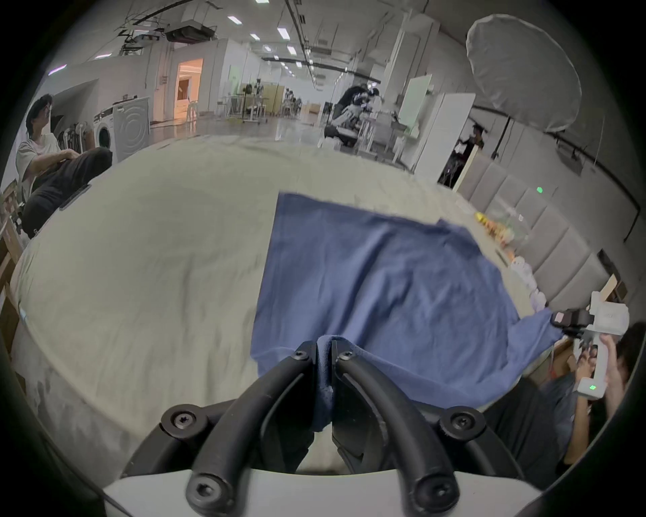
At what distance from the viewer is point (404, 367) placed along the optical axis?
0.207m

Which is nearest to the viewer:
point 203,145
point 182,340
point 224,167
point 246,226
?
point 182,340

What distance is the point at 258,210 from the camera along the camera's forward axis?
1.201 feet

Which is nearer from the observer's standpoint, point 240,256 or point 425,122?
point 240,256

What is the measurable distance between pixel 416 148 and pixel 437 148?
83.1 centimetres

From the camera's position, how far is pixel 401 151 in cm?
378.4

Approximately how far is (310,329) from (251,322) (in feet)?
0.231

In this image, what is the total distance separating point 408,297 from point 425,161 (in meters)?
3.494

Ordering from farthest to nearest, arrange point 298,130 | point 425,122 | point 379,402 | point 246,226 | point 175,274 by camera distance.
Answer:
point 298,130 → point 425,122 → point 246,226 → point 175,274 → point 379,402

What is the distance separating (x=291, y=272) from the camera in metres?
0.271

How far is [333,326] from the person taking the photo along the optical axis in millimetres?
223

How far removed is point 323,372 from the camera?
0.088 meters

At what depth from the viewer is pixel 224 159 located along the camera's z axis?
544mm

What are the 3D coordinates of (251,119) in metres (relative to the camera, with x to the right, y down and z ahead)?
(-2.024, -3.916, 4.203)

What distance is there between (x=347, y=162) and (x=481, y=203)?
34.15 inches

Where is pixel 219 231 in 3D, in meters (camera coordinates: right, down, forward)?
(-0.179, -0.047, 0.297)

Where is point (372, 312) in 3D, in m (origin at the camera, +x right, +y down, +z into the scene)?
(0.068, 0.073, 0.253)

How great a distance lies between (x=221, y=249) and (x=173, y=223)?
0.133 metres

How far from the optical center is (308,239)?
331mm

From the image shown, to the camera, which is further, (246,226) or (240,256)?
(246,226)

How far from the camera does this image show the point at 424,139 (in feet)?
9.296

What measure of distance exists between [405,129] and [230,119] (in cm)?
453.4

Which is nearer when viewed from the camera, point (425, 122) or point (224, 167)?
point (224, 167)
